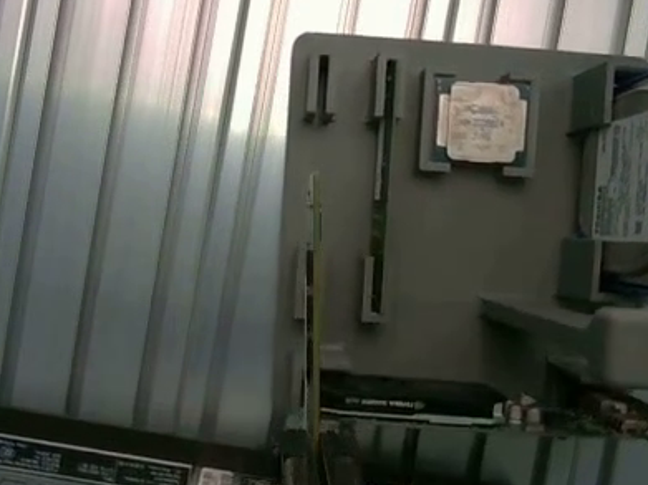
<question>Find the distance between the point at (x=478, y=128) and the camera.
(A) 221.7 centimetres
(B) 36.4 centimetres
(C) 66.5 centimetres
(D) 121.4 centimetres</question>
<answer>B</answer>
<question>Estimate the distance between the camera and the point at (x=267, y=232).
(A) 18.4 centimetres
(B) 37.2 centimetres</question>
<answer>B</answer>
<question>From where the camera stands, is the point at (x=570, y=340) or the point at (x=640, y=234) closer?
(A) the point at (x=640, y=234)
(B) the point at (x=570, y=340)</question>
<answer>B</answer>
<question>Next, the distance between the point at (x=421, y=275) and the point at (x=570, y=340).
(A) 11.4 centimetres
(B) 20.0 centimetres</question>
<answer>A</answer>
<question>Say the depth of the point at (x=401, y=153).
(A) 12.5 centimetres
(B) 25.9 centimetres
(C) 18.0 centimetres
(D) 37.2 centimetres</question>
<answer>D</answer>
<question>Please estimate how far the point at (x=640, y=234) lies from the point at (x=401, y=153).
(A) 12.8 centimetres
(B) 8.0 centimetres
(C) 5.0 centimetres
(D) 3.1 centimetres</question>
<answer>A</answer>
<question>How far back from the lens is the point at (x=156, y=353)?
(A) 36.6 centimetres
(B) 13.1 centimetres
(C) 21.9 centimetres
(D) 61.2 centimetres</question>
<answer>A</answer>
